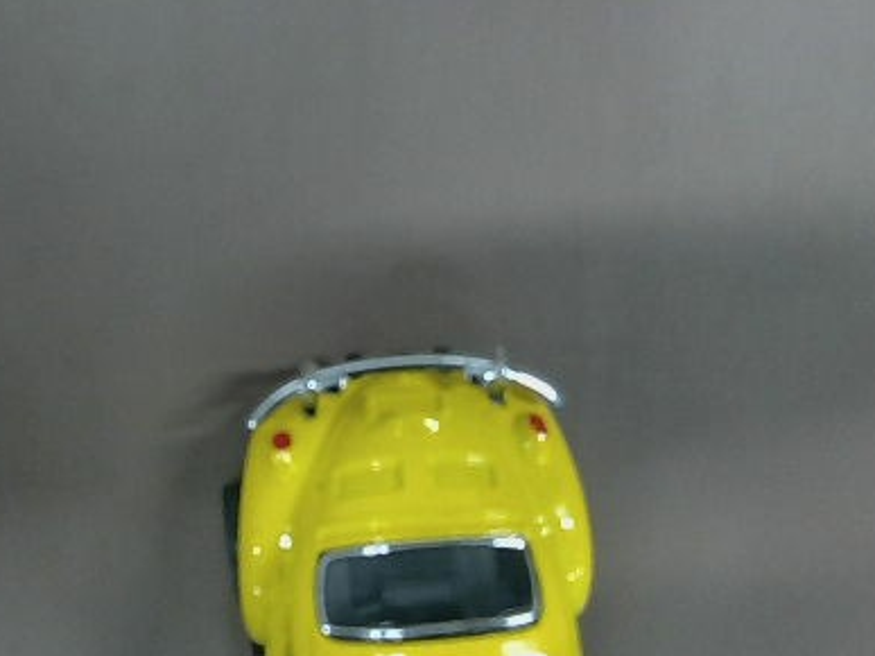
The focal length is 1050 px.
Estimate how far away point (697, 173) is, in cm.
14.6
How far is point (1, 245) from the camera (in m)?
0.14
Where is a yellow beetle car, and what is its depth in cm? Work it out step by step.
Position in the image: (412, 557)
Edge pixels: (254, 641), (577, 641)
Size in pixels = 577 - 254 = 323 px
Actual size ≈ 4.2 cm
Distance from the camera = focal length · actual size / size in pixels = 1050 · 4.2 / 323 = 13.7 cm
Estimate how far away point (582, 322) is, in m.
0.15
